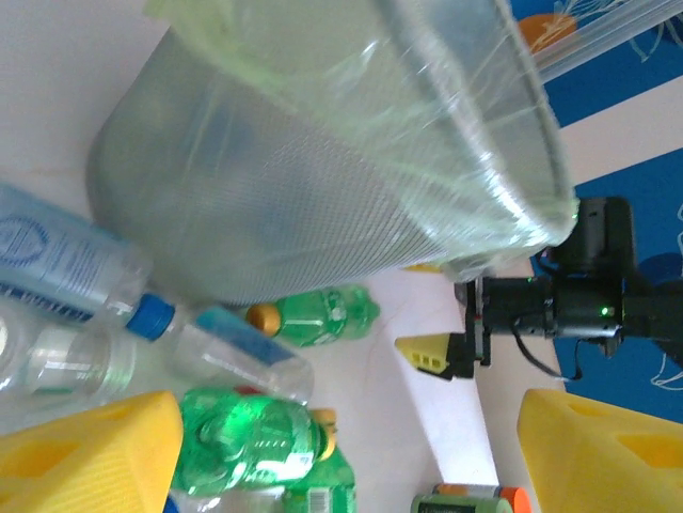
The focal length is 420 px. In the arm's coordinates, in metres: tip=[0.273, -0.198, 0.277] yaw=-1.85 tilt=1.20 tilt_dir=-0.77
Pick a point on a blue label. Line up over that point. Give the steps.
Blue label: at (217, 321)
Where the gripper would land: (4, 465)
Error right in the image ≈ 0.093 m
Error up in the image ≈ 0.103 m
Image right, in the arm's axes = (cos(yaw), sin(yaw)) = (cos(-1.85), sin(-1.85)) = (-0.276, -0.961)
Image up, in the arm's axes = (-sin(yaw), cos(yaw)) = (0.961, -0.276)
Move = error right × image right + error up × image up = 0.093 × (-0.276, -0.961) + 0.103 × (0.961, -0.276) = (0.073, -0.118) m
Target = tip + move = (0.273, -0.198) + (0.073, -0.118) = (0.346, -0.316) m
Distance to move = √(0.073² + (-0.118)²) = 0.139 m
Lined up to begin with (within 0.02 m)? 0.139 ≥ 0.02, so no
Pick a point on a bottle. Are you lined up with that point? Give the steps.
Bottle: at (323, 315)
Where the gripper would land: (4, 465)
Error right in the image ≈ 0.196 m
Error up in the image ≈ 0.133 m
Image right, in the arm's axes = (cos(yaw), sin(yaw)) = (cos(-1.85), sin(-1.85)) = (-0.276, -0.961)
Image up, in the arm's axes = (-sin(yaw), cos(yaw)) = (0.961, -0.276)
Move = error right × image right + error up × image up = 0.196 × (-0.276, -0.961) + 0.133 × (0.961, -0.276) = (0.074, -0.225) m
Target = tip + move = (0.273, -0.198) + (0.074, -0.225) = (0.347, -0.423) m
Distance to move = √(0.074² + (-0.225)²) = 0.237 m
Lined up (within 0.02 m)? 0.237 ≥ 0.02, so no
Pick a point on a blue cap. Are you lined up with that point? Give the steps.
Blue cap: at (153, 315)
Where the gripper would land: (4, 465)
Error right in the image ≈ 0.046 m
Error up in the image ≈ 0.093 m
Image right, in the arm's axes = (cos(yaw), sin(yaw)) = (cos(-1.85), sin(-1.85)) = (-0.276, -0.961)
Image up, in the arm's axes = (-sin(yaw), cos(yaw)) = (0.961, -0.276)
Move = error right × image right + error up × image up = 0.046 × (-0.276, -0.961) + 0.093 × (0.961, -0.276) = (0.077, -0.070) m
Target = tip + move = (0.273, -0.198) + (0.077, -0.070) = (0.350, -0.268) m
Distance to move = √(0.077² + (-0.070)²) = 0.104 m
Lined up (within 0.02 m)? 0.104 ≥ 0.02, so no
